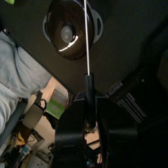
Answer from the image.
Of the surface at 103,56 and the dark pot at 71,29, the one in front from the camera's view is the dark pot at 71,29.
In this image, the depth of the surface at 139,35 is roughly 0.272 m.
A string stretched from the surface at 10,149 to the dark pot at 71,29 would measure 1.952 m.
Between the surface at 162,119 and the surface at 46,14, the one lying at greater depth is the surface at 162,119.
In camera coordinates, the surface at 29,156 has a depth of 2.651 m.
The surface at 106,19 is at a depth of 0.269 m.
